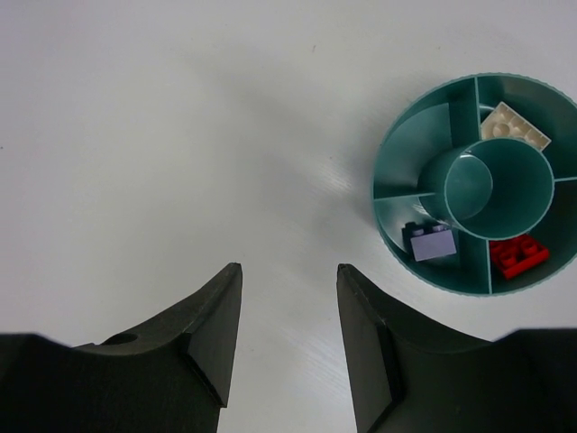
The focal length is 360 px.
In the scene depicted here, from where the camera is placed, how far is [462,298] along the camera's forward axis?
0.333 meters

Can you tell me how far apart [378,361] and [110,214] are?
38.1 centimetres

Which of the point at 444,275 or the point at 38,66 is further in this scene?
the point at 38,66

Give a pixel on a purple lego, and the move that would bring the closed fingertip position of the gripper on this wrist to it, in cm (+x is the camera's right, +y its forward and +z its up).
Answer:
(433,242), offset (11.0, 12.7, 0.5)

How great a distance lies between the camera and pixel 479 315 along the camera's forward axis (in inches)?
13.11

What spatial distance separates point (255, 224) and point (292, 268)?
5.8 cm

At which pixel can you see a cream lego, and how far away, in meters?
(513, 126), 0.270 meters

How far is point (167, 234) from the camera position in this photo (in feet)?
1.244

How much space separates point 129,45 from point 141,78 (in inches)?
1.45

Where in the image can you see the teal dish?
[410,148]

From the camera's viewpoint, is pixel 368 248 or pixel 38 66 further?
pixel 38 66

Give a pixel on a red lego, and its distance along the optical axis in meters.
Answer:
[518,255], 0.247 meters

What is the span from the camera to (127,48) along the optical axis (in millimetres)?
365

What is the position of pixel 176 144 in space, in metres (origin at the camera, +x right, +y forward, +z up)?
(-0.123, 0.366, 0.079)

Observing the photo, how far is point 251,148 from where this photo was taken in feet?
1.158

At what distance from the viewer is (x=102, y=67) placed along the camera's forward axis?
14.64 inches

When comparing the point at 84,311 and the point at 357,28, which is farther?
the point at 84,311

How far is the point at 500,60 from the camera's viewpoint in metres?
0.306

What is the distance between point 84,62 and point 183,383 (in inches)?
16.46

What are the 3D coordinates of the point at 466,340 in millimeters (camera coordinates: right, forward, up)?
(35, 71, -24)

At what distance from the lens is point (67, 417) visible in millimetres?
40
